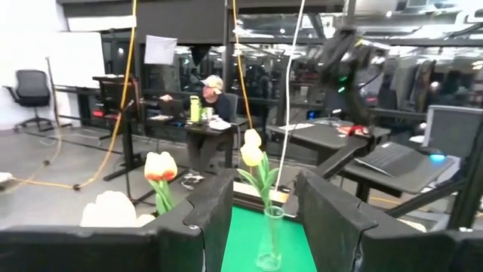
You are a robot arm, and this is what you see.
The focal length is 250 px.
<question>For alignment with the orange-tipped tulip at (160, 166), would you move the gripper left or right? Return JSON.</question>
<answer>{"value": "left"}</answer>
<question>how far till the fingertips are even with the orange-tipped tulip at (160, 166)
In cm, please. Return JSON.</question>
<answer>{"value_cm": 23.2}</answer>
